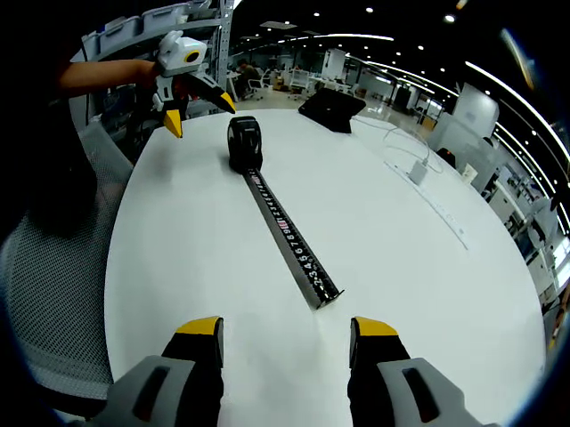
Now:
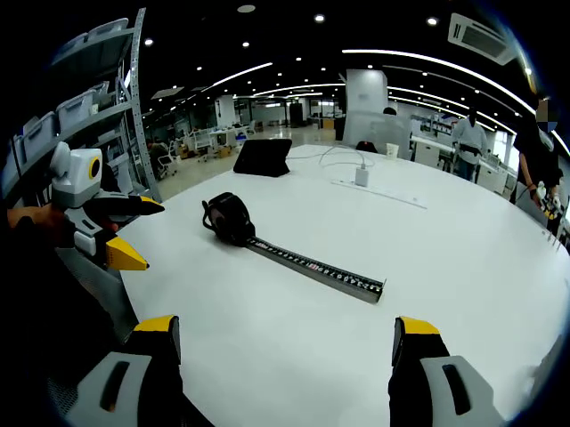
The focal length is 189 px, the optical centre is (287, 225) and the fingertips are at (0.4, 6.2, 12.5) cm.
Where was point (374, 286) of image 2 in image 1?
[326, 289]
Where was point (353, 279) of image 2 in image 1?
[310, 264]
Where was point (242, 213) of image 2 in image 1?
[250, 140]
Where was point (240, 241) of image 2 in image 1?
[239, 167]
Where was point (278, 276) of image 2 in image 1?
[247, 215]
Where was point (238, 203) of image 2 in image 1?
[252, 129]
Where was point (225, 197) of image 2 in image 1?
[244, 119]
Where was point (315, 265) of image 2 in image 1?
[286, 224]
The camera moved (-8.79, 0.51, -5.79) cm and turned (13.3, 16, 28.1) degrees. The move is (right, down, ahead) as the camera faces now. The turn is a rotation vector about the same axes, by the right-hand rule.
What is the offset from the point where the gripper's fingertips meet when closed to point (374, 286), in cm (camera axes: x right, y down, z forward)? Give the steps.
In image 1: (326, 289)
Lens distortion: too large to triangulate
Depth by eye ≈ 21.7 cm
Right of the camera ≈ 11.3 cm
Down from the camera ≈ 7.8 cm
Offset = (right, down, depth) - fingertips = (11.3, 7.8, 21.7) - (0.4, 6.2, 12.5) = (10.9, 1.6, 9.2) cm
Would the fingertips close on that exact spot? no
